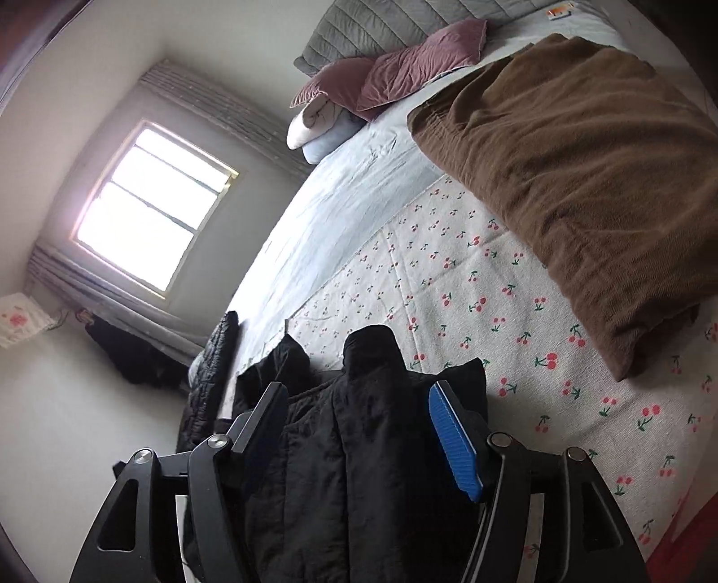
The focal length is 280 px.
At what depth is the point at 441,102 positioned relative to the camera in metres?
0.394

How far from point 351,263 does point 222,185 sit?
2.409 meters

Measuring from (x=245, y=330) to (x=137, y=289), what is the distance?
6.058 ft

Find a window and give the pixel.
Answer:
[153, 206]

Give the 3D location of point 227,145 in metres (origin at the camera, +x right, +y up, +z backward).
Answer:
(-1.236, 1.579, -2.004)

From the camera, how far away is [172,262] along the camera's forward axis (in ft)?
6.767

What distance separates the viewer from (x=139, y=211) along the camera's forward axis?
1.793 m

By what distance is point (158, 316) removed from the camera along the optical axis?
1848 mm

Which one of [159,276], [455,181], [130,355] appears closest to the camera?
[455,181]

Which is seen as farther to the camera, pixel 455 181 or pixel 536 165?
pixel 455 181

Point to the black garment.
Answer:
(359, 449)

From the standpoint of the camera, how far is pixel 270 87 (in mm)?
1660

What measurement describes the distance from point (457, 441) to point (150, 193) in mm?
2855

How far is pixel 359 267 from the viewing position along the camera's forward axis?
1.434ft

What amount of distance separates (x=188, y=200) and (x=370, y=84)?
1.965 metres

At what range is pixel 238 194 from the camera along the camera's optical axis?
2.173m

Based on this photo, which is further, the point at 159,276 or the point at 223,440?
the point at 159,276

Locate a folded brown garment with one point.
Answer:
(584, 180)

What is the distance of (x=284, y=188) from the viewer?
7.705ft

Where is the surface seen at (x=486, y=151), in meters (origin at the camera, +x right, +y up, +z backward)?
(0.136, 0.178, -0.240)
